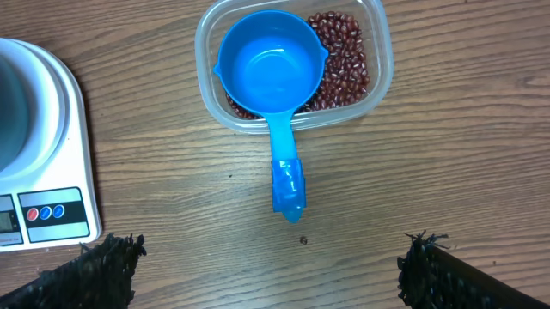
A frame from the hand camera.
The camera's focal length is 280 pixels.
Query: Lateral offset, tool tip to the scoop, in centimeters?
Result: 0.3 centimetres left
Query: Is the scoop beyond where the jaws end up after a 32 centimetres advance along their pointing direction?
[A] Yes
[B] No
Result: B
Query: Robot, how far are your fingertips from the tub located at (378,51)?
[A] 20.4 centimetres
[B] 10.9 centimetres
[C] 38.1 centimetres
Result: A
Query: how far ahead of the gripper tips is the scale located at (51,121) along its axis
[A] 38.8 centimetres
[B] 18.6 centimetres
[C] 80.9 centimetres
[D] 168.6 centimetres
Result: B
Query: How far to the left or right of where the gripper is pointing is the scale?
[A] 21.8 centimetres right
[B] 21.8 centimetres left
Result: B
